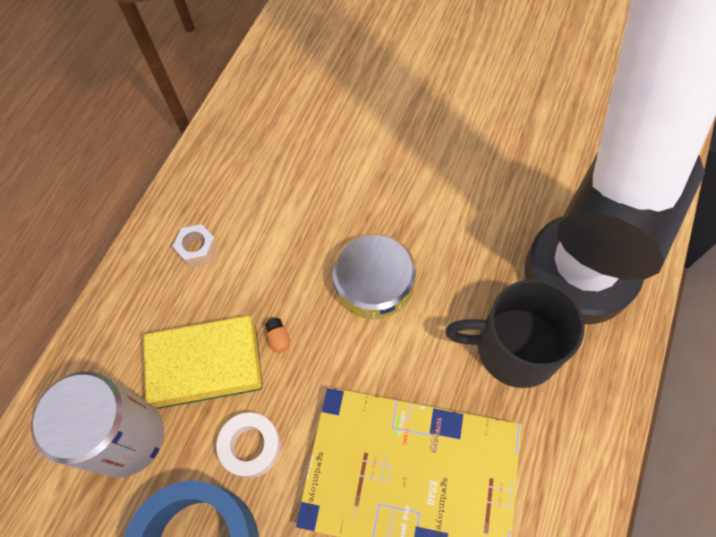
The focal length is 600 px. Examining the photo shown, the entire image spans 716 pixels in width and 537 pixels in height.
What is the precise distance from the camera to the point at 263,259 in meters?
0.656

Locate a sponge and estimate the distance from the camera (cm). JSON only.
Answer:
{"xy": [201, 362], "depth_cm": 57.8}

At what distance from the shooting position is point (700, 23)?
315 millimetres

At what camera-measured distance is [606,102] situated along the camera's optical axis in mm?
729

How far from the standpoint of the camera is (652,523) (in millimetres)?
1010

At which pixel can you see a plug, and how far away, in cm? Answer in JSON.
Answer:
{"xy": [277, 335], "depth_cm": 59.8}

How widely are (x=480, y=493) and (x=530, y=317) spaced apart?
18.3cm

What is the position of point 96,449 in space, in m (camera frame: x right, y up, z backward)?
(-0.204, -0.141, -0.471)

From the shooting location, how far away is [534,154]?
2.300 feet

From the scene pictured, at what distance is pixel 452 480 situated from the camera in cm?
53.8

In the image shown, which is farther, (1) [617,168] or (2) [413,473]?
(2) [413,473]

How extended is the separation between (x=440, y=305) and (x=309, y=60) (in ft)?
1.208

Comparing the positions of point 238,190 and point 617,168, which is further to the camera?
point 238,190

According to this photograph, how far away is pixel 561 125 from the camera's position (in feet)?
2.351

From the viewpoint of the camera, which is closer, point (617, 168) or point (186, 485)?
point (617, 168)

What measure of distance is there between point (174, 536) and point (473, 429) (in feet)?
0.946

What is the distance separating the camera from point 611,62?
75.4cm

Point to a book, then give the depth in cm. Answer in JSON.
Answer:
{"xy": [409, 471], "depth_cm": 54.3}

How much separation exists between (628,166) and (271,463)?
1.279ft

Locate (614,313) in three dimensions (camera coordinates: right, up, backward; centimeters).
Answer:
(25.1, -4.4, -59.2)
